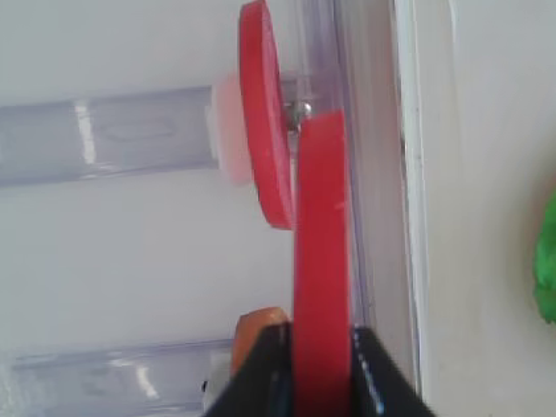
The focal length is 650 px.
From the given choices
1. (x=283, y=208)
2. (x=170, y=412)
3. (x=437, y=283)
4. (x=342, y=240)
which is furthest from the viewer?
(x=170, y=412)

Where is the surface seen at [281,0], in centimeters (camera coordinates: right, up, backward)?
(0.1, 8.5, -26.6)

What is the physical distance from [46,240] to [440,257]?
17.6cm

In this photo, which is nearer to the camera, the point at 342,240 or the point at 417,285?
the point at 342,240

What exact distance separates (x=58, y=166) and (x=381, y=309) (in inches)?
6.17

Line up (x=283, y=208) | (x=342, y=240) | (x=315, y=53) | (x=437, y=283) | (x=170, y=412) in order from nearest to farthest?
(x=342, y=240), (x=283, y=208), (x=315, y=53), (x=437, y=283), (x=170, y=412)

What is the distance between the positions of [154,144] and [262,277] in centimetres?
7.6

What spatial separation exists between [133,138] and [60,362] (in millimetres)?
112

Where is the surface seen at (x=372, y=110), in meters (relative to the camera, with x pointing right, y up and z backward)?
(0.040, 0.042, -0.274)

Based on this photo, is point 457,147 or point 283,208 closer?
point 283,208

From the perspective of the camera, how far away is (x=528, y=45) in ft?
0.86

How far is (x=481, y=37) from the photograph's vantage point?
26.3cm

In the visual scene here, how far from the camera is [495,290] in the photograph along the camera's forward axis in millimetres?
290

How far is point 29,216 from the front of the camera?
0.969 ft

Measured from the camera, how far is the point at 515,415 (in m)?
0.30

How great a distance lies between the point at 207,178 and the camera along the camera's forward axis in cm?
28.6

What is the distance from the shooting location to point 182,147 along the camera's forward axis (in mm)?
284

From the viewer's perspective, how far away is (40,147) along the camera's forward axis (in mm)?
288

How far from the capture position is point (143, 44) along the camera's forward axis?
0.901 feet

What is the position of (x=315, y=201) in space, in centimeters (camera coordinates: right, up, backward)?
(0.6, 0.1, -10.0)

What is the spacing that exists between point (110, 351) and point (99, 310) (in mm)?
20

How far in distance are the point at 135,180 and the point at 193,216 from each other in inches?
1.16

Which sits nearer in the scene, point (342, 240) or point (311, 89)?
point (342, 240)
